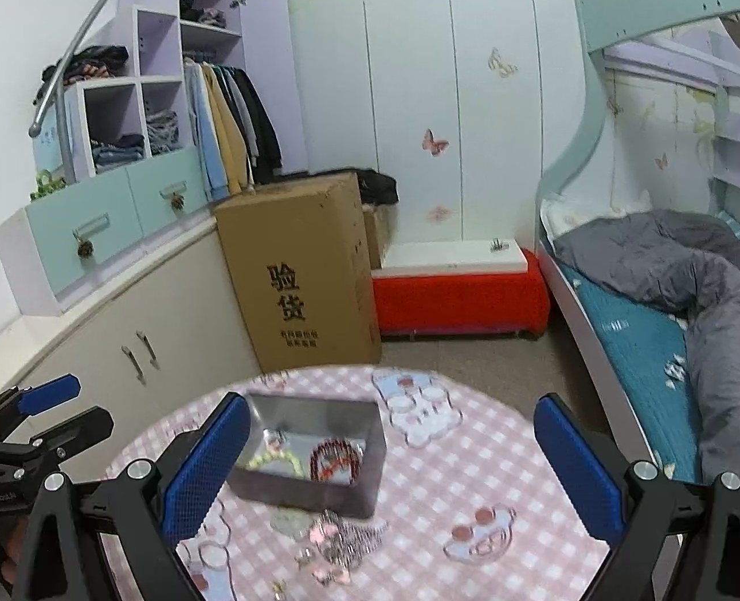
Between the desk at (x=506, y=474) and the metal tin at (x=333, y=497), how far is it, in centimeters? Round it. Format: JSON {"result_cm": 16}
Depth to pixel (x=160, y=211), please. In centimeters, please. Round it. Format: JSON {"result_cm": 99}
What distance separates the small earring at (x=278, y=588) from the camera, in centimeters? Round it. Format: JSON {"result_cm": 21}
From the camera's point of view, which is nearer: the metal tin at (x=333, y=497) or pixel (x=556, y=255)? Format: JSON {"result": "metal tin at (x=333, y=497)"}
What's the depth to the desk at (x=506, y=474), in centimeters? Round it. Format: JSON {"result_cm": 29}
